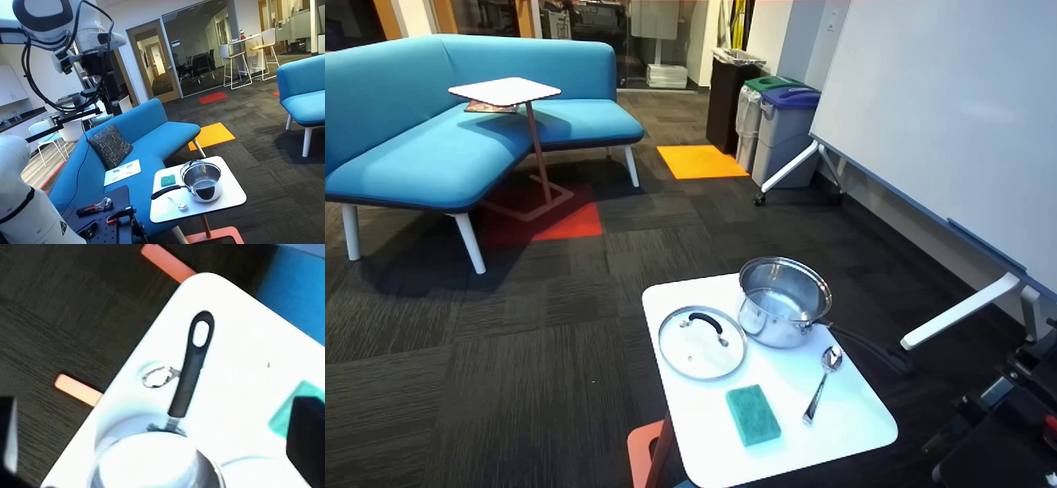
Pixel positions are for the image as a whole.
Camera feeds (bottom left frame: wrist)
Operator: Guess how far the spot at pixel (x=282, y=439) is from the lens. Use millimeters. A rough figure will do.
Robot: Depth: 746 mm.
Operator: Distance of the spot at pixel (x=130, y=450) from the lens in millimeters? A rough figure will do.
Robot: About 700 mm from the camera.
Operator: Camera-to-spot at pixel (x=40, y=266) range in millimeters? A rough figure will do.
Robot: Roughly 1234 mm from the viewpoint.
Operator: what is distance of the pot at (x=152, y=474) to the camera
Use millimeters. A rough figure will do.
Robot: The depth is 716 mm.
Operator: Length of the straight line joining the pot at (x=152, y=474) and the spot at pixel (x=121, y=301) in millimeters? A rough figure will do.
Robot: They're about 652 mm apart.
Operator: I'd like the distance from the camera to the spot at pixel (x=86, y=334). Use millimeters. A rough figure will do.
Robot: 1288 mm, roughly.
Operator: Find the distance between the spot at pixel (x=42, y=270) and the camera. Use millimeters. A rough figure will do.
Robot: Depth: 1236 mm.
